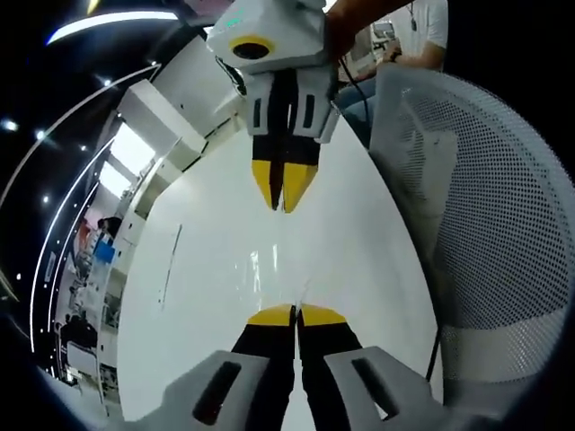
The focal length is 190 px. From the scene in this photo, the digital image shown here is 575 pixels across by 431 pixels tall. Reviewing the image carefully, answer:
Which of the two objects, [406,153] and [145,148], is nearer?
[406,153]

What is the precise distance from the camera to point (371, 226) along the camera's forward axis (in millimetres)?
246

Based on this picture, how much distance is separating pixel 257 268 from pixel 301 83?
0.904 ft

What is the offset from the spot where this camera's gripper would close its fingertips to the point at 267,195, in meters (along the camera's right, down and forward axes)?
(-0.021, -0.070, 0.054)

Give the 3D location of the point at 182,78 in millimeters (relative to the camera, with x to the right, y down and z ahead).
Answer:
(-2473, -3117, 2919)

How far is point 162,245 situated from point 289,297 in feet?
1.969

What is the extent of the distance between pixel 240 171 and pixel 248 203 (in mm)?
165

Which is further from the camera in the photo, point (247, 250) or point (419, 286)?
point (247, 250)

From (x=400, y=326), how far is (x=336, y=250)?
0.135m

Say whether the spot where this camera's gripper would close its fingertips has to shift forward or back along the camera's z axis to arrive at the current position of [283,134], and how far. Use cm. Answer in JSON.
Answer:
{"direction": "forward", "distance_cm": 3.5}

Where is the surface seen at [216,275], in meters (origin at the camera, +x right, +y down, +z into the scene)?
(-0.154, 0.120, 0.351)

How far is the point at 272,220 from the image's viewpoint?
0.351 m

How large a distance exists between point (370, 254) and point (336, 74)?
20.5cm

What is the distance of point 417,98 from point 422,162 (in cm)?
8.5

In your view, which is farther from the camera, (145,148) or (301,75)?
(145,148)

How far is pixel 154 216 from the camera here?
873mm

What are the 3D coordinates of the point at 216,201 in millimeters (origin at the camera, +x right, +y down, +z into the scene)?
(-216, -42, 517)

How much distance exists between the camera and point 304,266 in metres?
0.267

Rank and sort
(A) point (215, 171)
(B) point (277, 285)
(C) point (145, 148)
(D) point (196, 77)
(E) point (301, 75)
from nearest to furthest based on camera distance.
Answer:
(E) point (301, 75)
(B) point (277, 285)
(A) point (215, 171)
(D) point (196, 77)
(C) point (145, 148)

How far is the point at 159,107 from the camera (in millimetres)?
2750

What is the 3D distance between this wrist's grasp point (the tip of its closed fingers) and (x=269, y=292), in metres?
0.163

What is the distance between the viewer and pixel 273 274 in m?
0.285

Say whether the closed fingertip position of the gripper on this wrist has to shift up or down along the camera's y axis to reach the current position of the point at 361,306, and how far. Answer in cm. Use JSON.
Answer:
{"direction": "down", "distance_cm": 5.6}

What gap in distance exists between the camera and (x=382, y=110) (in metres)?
0.241

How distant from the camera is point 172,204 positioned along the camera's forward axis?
77.3cm

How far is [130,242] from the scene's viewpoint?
172.3 cm

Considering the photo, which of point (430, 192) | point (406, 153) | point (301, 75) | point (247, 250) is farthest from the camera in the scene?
point (247, 250)
